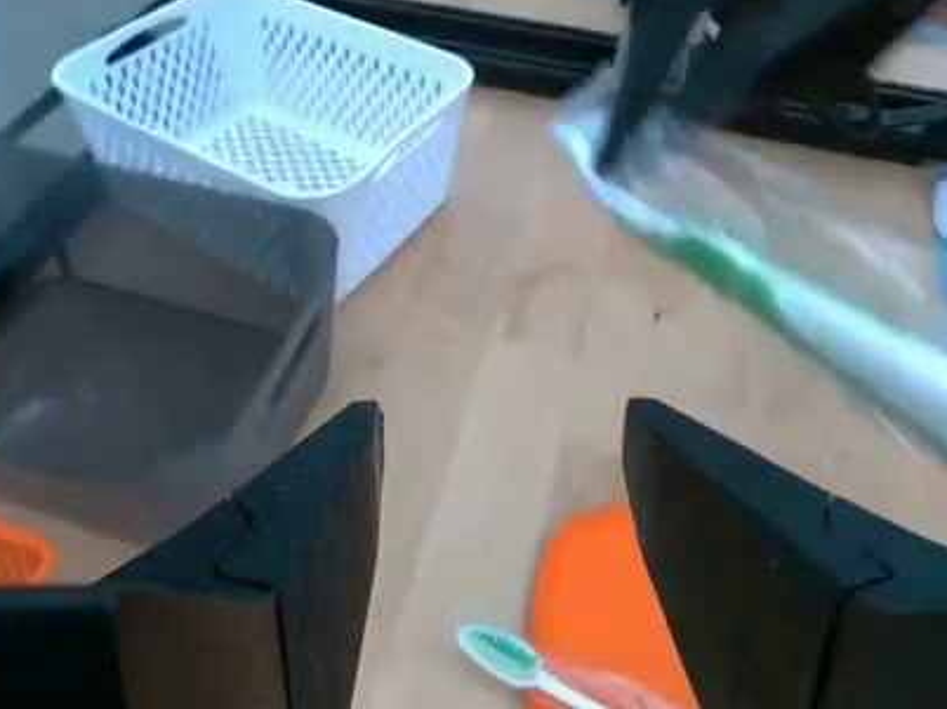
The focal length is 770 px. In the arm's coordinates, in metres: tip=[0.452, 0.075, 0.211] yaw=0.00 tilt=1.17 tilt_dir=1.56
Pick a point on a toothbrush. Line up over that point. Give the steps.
Toothbrush: at (502, 653)
Spot straight below the gripper: below the picture
Gap right in the picture ≈ 0.023 m
Gap up in the picture ≈ 0.048 m
Picture right, in the arm's axes = (cos(yaw), sin(yaw)) = (cos(0.00), sin(0.00)) = (1.000, 0.000)
Picture up, in the arm's axes = (-sin(yaw), cos(yaw)) = (0.000, 1.000)
Move = gap right × picture right + gap up × picture up = 0.023 × (1.000, 0.000) + 0.048 × (0.000, 1.000) = (0.023, 0.048) m
Target = tip + move = (0.452, 0.075) + (0.023, 0.048) = (0.475, 0.123) m
Distance to move = √(0.023² + 0.048²) = 0.053 m
Lined up to begin with (within 0.02 m)? 0.053 ≥ 0.02, so no
